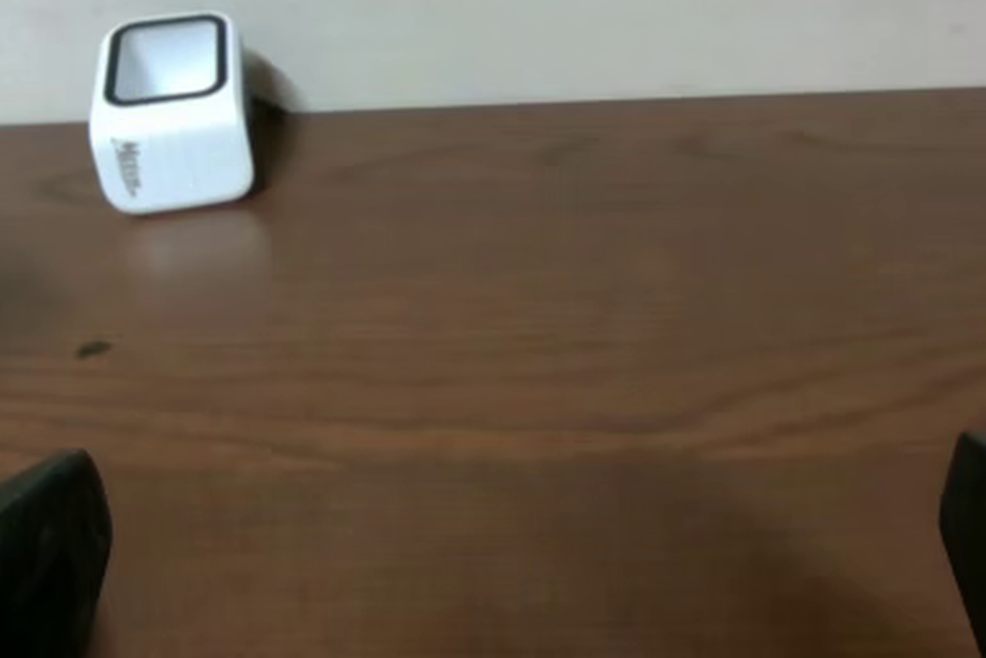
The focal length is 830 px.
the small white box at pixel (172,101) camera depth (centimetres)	47.5
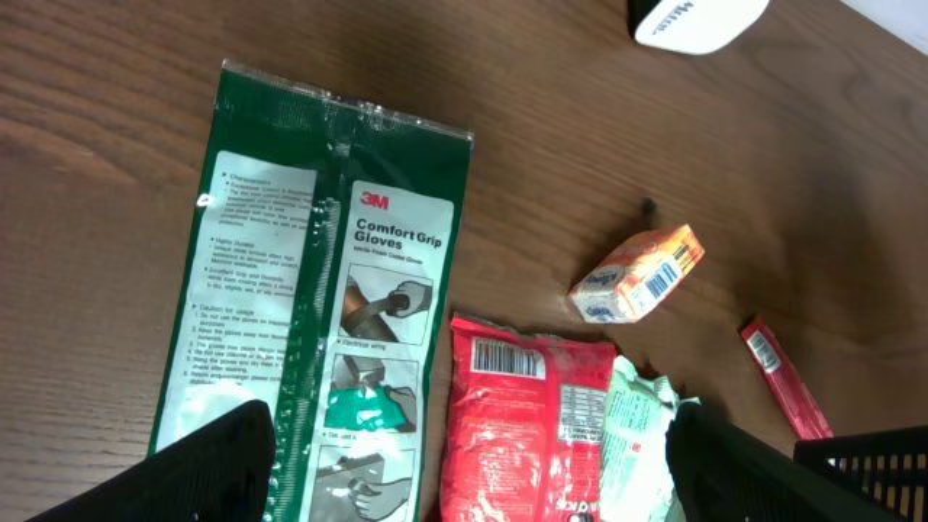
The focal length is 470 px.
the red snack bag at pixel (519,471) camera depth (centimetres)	25.7
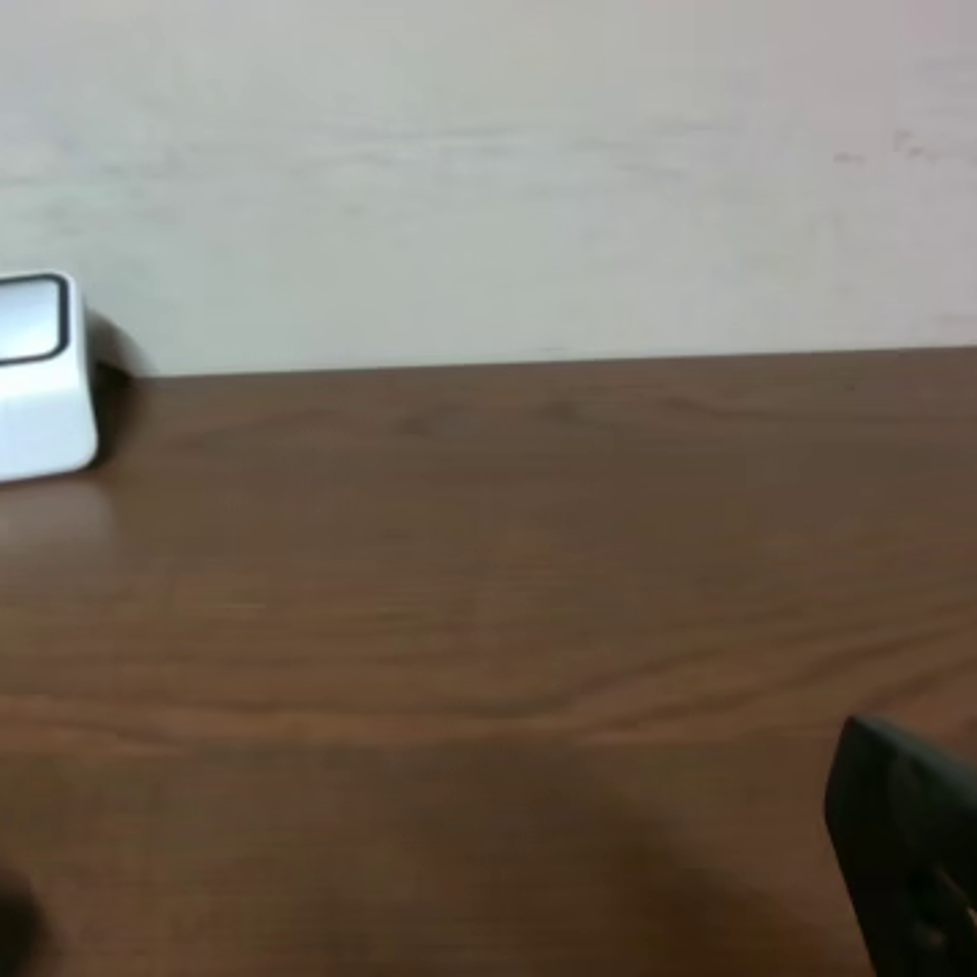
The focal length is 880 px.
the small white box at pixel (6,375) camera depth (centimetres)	46.8
